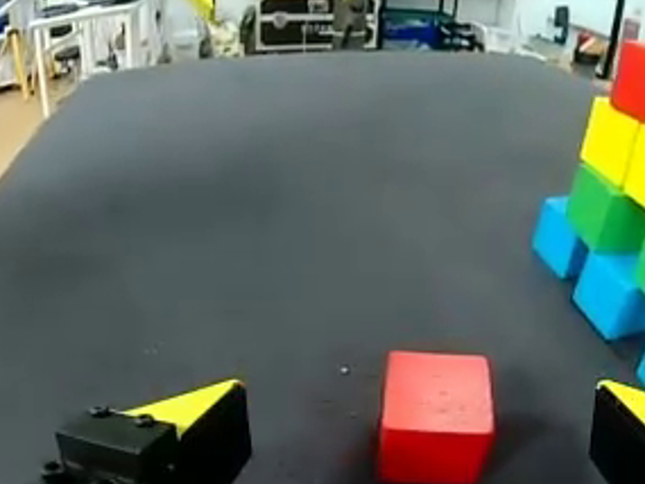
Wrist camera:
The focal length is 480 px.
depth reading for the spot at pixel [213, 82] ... 19 inches
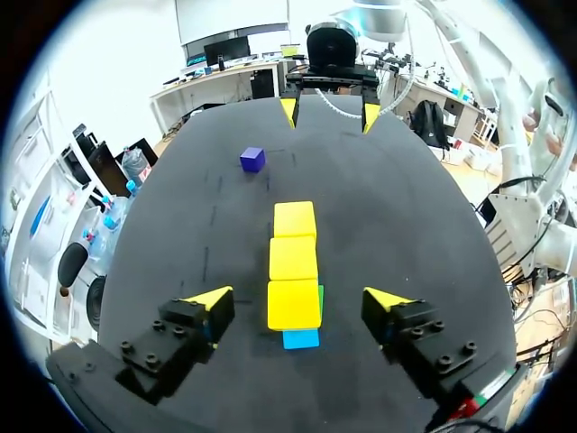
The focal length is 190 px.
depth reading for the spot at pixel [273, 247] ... 5 inches
